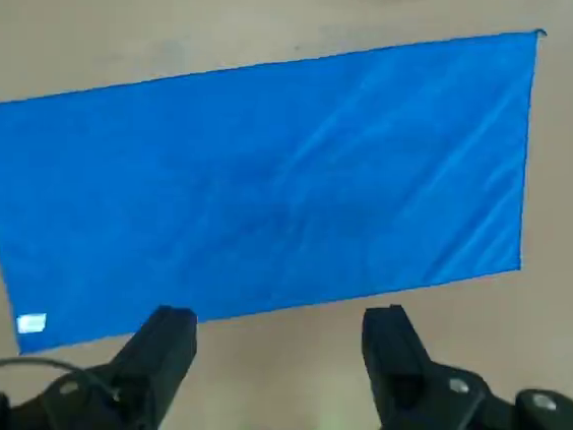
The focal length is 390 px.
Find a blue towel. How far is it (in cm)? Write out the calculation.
Pixel: (266, 186)
Edge pixels: (251, 67), (288, 306)
Size in pixels = √((288 − 251)² + (306 − 67)²) = 242 px
Real size ≈ 33.9 cm
Depth = focal length × real size ÷ size in pixels = 390 × 33.9 ÷ 242 = 54.6 cm
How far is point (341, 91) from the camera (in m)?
0.507
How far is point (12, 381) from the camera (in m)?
0.579
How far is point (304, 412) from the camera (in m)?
0.631
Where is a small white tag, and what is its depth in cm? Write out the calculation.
Pixel: (29, 323)
Edge pixels: (17, 324), (45, 322)
Size in pixels = √((45 − 17)² + (324 − 322)²) = 28 px
Real size ≈ 3.7 cm
Depth = focal length × real size ÷ size in pixels = 390 × 3.7 ÷ 28 = 51.5 cm
